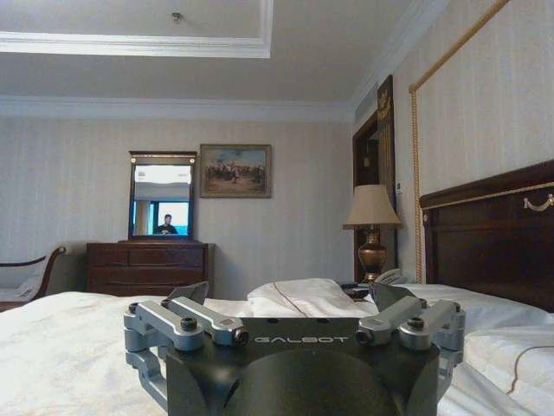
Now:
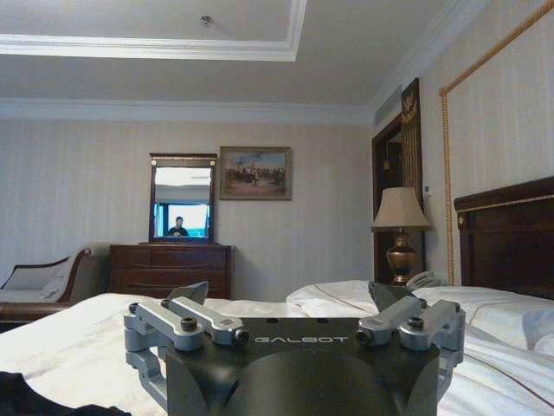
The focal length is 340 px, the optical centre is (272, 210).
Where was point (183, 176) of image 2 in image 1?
[164, 174]
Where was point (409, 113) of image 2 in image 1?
[384, 110]
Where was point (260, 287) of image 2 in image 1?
[240, 285]
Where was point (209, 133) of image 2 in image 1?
[188, 131]
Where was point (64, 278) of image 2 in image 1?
[39, 277]
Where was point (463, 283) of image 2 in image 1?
[428, 281]
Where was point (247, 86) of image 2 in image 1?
[224, 83]
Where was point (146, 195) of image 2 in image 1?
[125, 193]
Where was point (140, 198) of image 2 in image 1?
[119, 196]
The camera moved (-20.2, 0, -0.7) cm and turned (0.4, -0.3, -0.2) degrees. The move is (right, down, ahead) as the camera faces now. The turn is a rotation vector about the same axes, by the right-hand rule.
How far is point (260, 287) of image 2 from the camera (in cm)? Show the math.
In image 1: (240, 285)
Lens distortion: small
Corrected for the turn = (240, 285) rotated by (-0.4, 0.3, 0.2) degrees = (241, 287)
Parallax in x = 241 - 260 = -19 px
Pixels from centre = 241 - 272 = -31 px
Depth = (focal length * move right - pixels from centre * move ahead) / parallax = (340 * (-20.2) - (-31) * (-0.7)) / (-19) = (-6868 - 21.7) / (-19) = -6889.7 / (-19) = 362.6 cm
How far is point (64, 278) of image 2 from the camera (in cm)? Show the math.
In image 1: (39, 277)
Lens distortion: small
Corrected for the turn = (39, 277) rotated by (-0.4, 0.3, 0.2) degrees = (41, 278)
Parallax in x = 41 - 64 = -23 px
Pixels from centre = 41 - 272 = -231 px
Depth = (focal length * move right - pixels from centre * move ahead) / parallax = (340 * (-20.2) - (-231) * (-0.7)) / (-23) = (-6868 - 161.7) / (-23) = -7029.7 / (-23) = 305.6 cm
